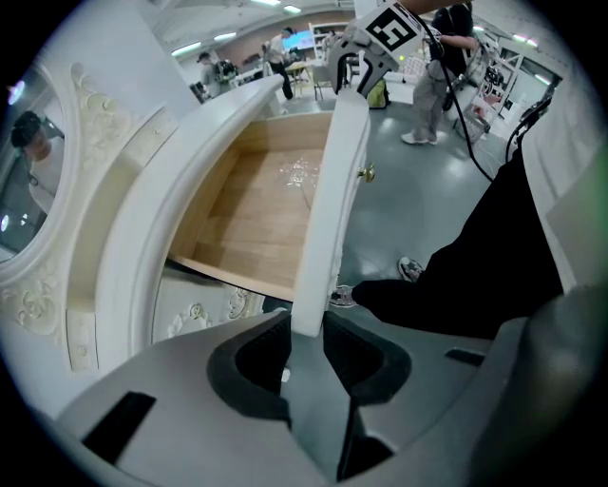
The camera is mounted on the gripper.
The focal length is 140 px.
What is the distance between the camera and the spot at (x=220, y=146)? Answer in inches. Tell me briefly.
From where the picture was taken, the spot at (x=220, y=146) is about 6.2 inches away.

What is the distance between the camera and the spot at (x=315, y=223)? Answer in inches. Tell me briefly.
From where the picture was taken, the spot at (x=315, y=223) is about 4.2 inches away.

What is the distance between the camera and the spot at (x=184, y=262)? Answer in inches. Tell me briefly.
From where the picture was taken, the spot at (x=184, y=262) is about 6.1 inches away.

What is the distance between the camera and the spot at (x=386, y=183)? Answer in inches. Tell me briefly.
From where the picture was taken, the spot at (x=386, y=183) is about 37.2 inches away.

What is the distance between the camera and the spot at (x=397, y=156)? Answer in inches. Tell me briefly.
From where the picture was taken, the spot at (x=397, y=156) is about 39.8 inches away.

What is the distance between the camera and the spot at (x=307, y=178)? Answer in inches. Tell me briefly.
From where the picture was taken, the spot at (x=307, y=178) is about 10.2 inches away.

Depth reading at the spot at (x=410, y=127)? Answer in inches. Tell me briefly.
Along the camera's viewing axis, the spot at (x=410, y=127) is 43.7 inches out.

